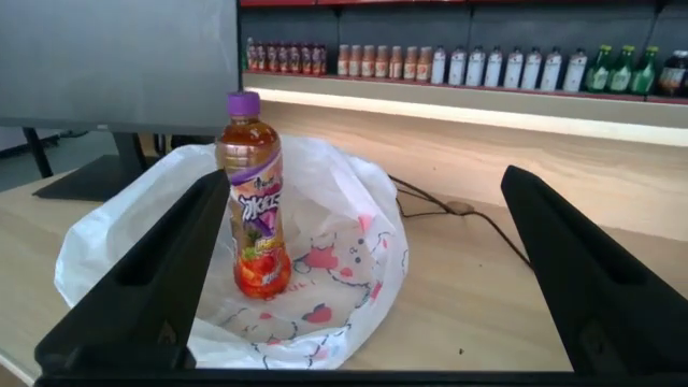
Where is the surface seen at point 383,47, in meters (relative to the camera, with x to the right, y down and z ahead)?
(0.207, -0.689, 1.681)

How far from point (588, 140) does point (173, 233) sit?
21.12 inches

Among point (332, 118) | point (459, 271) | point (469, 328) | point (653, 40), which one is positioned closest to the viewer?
point (469, 328)

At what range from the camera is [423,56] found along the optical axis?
164.2 centimetres

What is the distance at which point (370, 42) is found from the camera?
6.030ft

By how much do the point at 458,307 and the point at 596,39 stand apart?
5.463ft

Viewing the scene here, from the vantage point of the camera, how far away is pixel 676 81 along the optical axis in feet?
4.20

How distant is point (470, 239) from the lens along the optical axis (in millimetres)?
475

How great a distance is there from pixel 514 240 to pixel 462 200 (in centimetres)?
11.8

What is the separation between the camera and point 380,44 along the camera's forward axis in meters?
1.82

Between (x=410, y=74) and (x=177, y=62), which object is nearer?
(x=177, y=62)

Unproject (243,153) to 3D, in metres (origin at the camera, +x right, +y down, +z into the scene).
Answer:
(-0.084, -0.034, 0.309)

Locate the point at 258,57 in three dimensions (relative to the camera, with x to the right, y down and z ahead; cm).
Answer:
(-41.5, -68.6, 179.7)

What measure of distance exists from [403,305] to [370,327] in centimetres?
7.7

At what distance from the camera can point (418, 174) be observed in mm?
590

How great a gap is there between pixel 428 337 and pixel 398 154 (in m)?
0.33

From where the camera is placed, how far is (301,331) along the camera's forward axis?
1.118 feet

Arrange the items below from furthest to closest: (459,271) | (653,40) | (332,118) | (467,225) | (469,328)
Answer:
(653,40) > (332,118) > (467,225) > (459,271) > (469,328)

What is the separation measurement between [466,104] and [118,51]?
547 mm

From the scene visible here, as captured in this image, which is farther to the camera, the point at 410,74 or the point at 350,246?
the point at 410,74

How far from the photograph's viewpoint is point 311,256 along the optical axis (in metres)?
0.44

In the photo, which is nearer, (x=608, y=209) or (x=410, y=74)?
(x=608, y=209)

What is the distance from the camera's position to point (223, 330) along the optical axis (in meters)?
0.33
